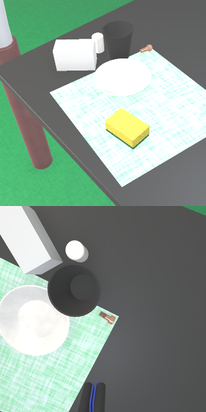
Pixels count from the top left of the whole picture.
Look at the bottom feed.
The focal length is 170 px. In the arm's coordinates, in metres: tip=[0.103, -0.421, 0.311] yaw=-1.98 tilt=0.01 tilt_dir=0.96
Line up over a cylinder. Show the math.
Cylinder: pixel (76, 251)
Where the gripper would land: (107, 313)
Gap right in the image ≈ -0.052 m
Gap up in the image ≈ 0.120 m
Image right, in the arm's axes = (cos(yaw), sin(yaw)) = (cos(-1.98), sin(-1.98)) = (-0.398, -0.917)
Image up, in the arm's axes = (-sin(yaw), cos(yaw)) = (0.917, -0.398)
Move = gap right · image right + gap up · image up = -0.052 · (-0.398, -0.917) + 0.120 · (0.917, -0.398) = (0.131, 0.000) m
Goal = tip + move = (0.103, -0.421) + (0.131, 0.000) = (0.234, -0.421) m
Distance to move = √(0.131² + 0.000²) = 0.131 m
Lined up before moving (within 0.02 m)? 0.131 ≥ 0.02, so no
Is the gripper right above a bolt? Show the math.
Bolt: pixel (107, 317)
Where the gripper would land: (107, 313)
Gap right in the image ≈ 0.002 m
Gap up in the image ≈ -0.007 m
Image right, in the arm's axes = (cos(yaw), sin(yaw)) = (cos(-1.98), sin(-1.98)) = (-0.398, -0.917)
Image up, in the arm's axes = (-sin(yaw), cos(yaw)) = (0.917, -0.398)
Move = gap right · image right + gap up · image up = 0.002 · (-0.398, -0.917) + (-0.007) · (0.917, -0.398) = (-0.007, 0.001) m
Goal = tip + move = (0.103, -0.421) + (-0.007, 0.001) = (0.096, -0.420) m
Distance to move = √((-0.007)² + 0.001²) = 0.007 m
Lined up (within 0.02 m)? 0.007 < 0.02, so yes
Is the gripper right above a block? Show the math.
Block: pixel (27, 238)
Where the gripper would land: (107, 313)
Gap right in the image ≈ -0.130 m
Gap up in the image ≈ 0.138 m
Image right, in the arm's axes = (cos(yaw), sin(yaw)) = (cos(-1.98), sin(-1.98)) = (-0.398, -0.917)
Image up, in the arm's axes = (-sin(yaw), cos(yaw)) = (0.917, -0.398)
Move = gap right · image right + gap up · image up = -0.130 · (-0.398, -0.917) + 0.138 · (0.917, -0.398) = (0.178, 0.064) m
Goal = tip + move = (0.103, -0.421) + (0.178, 0.064) = (0.281, -0.357) m
Distance to move = √(0.178² + 0.064²) = 0.189 m
Lined up (within 0.02 m)? 0.189 ≥ 0.02, so no
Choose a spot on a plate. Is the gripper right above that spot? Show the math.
Plate: pixel (32, 321)
Where the gripper would land: (107, 313)
Gap right in the image ≈ -0.164 m
Gap up in the image ≈ -0.021 m
Image right, in the arm's axes = (cos(yaw), sin(yaw)) = (cos(-1.98), sin(-1.98)) = (-0.398, -0.917)
Image up, in the arm's axes = (-sin(yaw), cos(yaw)) = (0.917, -0.398)
Move = gap right · image right + gap up · image up = -0.164 · (-0.398, -0.917) + (-0.021) · (0.917, -0.398) = (0.046, 0.159) m
Goal = tip + move = (0.103, -0.421) + (0.046, 0.159) = (0.149, -0.262) m
Distance to move = √(0.046² + 0.159²) = 0.166 m
Lined up (within 0.02 m)? 0.166 ≥ 0.02, so no
